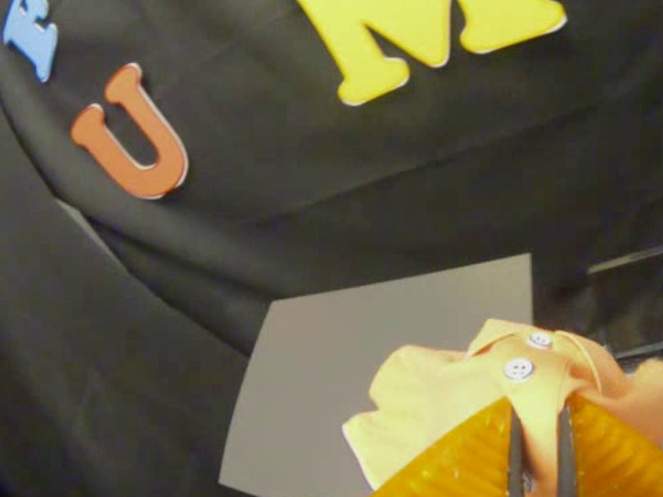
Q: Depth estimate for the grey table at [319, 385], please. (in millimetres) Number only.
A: 440
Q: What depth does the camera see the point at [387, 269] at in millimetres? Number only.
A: 971
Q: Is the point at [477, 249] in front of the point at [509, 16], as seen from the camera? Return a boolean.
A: False
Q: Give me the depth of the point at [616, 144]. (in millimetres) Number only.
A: 595
